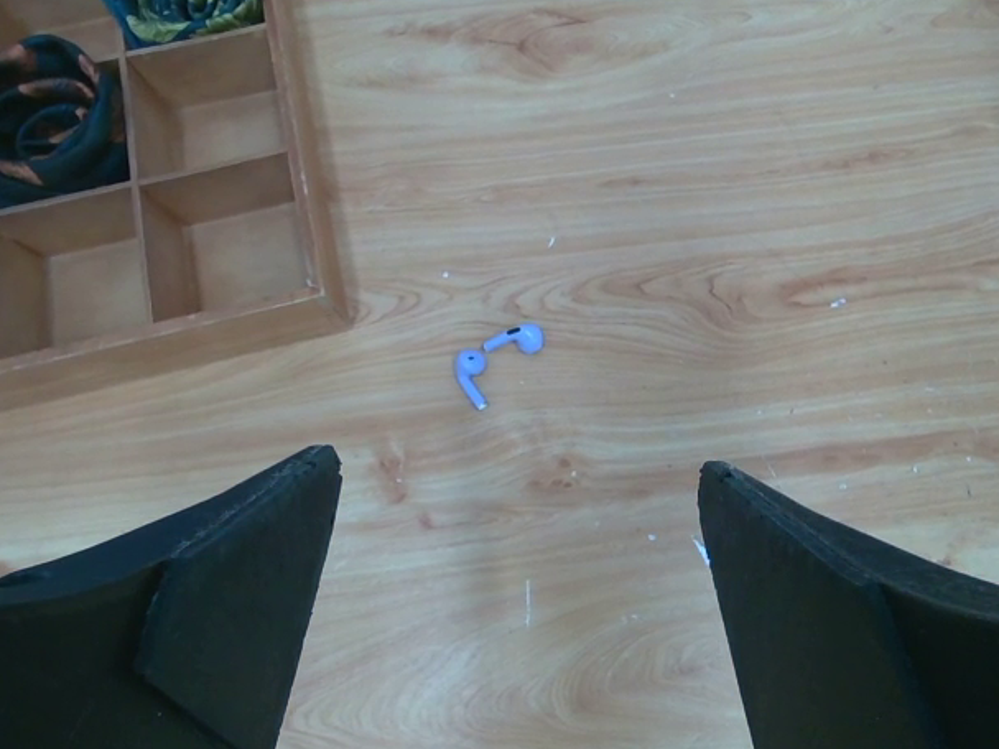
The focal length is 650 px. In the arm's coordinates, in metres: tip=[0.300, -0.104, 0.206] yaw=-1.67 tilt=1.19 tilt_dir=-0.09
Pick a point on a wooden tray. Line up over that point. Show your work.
Wooden tray: pixel (198, 260)
Where the gripper would land: (528, 541)
Gap right in the image ≈ -0.195 m
Gap up in the image ≈ 0.155 m
Image right, in the arm's axes = (cos(yaw), sin(yaw)) = (cos(-1.67), sin(-1.67)) = (-0.099, -0.995)
Image up, in the arm's axes = (-sin(yaw), cos(yaw)) = (0.995, -0.099)
Move = gap right × image right + gap up × image up = -0.195 × (-0.099, -0.995) + 0.155 × (0.995, -0.099) = (0.174, 0.179) m
Target = tip + move = (0.300, -0.104) + (0.174, 0.179) = (0.474, 0.075) m
Distance to move = √(0.174² + 0.179²) = 0.250 m
Already lined up (within 0.02 m)? 0.250 ≥ 0.02, so no
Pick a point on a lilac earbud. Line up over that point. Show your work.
Lilac earbud: pixel (471, 362)
Where the gripper would land: (528, 541)
Gap right in the image ≈ -0.031 m
Gap up in the image ≈ 0.092 m
Image right, in the arm's axes = (cos(yaw), sin(yaw)) = (cos(-1.67), sin(-1.67)) = (-0.099, -0.995)
Image up, in the arm's axes = (-sin(yaw), cos(yaw)) = (0.995, -0.099)
Move = gap right × image right + gap up × image up = -0.031 × (-0.099, -0.995) + 0.092 × (0.995, -0.099) = (0.095, 0.022) m
Target = tip + move = (0.300, -0.104) + (0.095, 0.022) = (0.395, -0.082) m
Distance to move = √(0.095² + 0.022²) = 0.098 m
Already lined up (within 0.02 m)? 0.098 ≥ 0.02, so no
